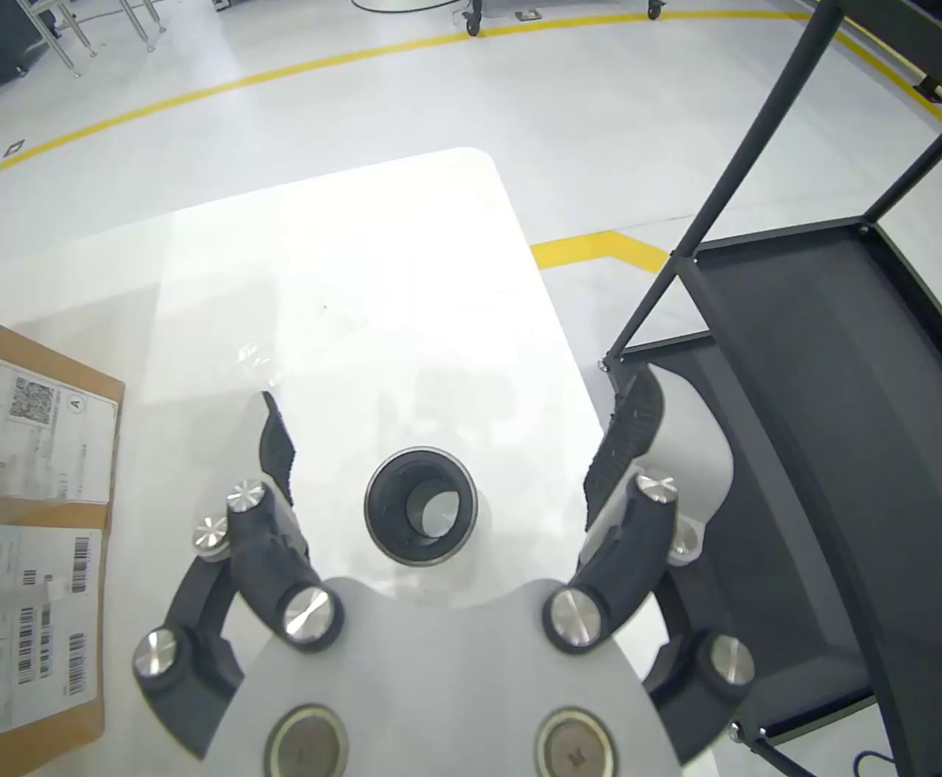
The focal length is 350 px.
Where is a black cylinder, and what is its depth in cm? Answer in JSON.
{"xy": [422, 507], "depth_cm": 21.0}
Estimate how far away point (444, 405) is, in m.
0.24
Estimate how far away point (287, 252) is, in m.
0.31
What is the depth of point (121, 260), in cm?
32.0
